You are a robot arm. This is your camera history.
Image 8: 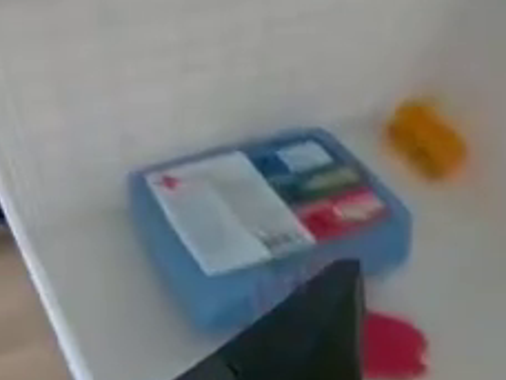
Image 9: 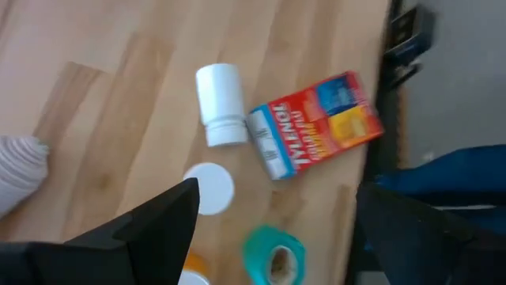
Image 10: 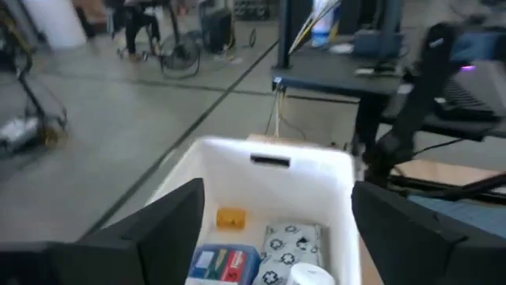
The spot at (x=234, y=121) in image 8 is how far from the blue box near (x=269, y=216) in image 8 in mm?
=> 108
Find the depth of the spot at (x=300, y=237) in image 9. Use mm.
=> 250
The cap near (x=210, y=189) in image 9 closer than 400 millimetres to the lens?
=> Yes.
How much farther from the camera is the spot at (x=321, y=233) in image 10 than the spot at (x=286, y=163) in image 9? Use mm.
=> 276
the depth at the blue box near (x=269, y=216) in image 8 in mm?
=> 449
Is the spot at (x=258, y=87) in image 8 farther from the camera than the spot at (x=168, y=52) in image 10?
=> No.
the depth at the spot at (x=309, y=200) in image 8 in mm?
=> 465
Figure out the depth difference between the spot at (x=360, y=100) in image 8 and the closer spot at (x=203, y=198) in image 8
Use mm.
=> 126
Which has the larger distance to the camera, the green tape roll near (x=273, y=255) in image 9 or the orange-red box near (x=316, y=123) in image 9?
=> orange-red box
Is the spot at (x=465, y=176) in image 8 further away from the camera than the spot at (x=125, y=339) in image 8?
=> Yes.
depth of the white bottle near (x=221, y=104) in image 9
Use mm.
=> 212
